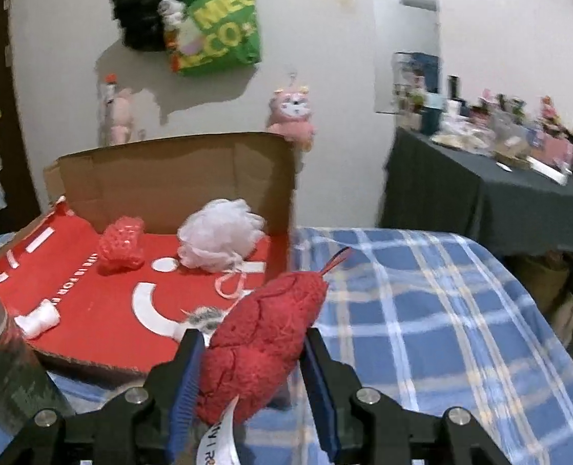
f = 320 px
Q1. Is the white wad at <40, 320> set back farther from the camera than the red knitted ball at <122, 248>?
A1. No

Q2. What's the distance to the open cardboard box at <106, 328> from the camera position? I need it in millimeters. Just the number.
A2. 256

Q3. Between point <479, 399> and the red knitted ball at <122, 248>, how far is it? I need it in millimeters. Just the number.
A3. 386

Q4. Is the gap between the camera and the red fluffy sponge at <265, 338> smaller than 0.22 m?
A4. Yes

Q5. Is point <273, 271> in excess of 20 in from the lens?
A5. No

